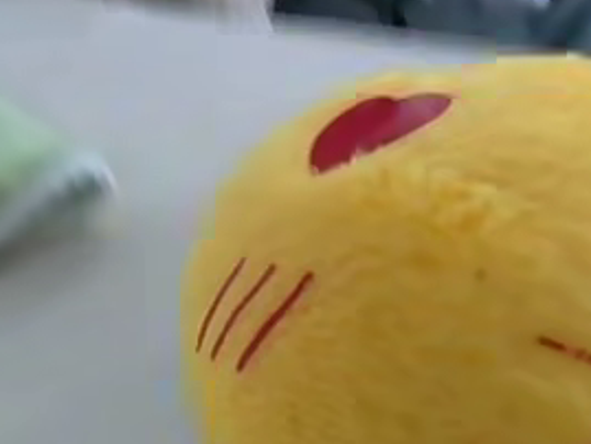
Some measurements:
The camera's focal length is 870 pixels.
Along the camera's viewing axis, pixel column 60, row 218 is 33.0 centimeters out.
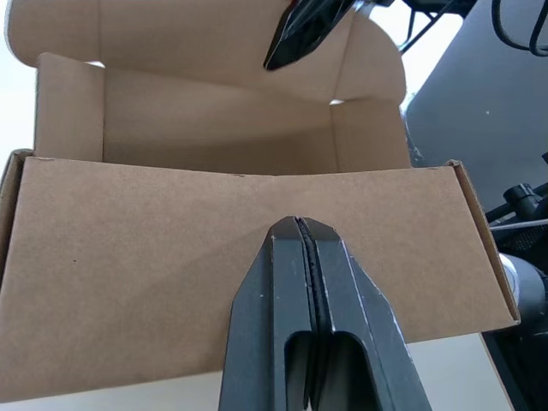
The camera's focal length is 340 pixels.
Along the camera's viewing axis, pixel column 133, row 204 is 9.8 centimeters out.
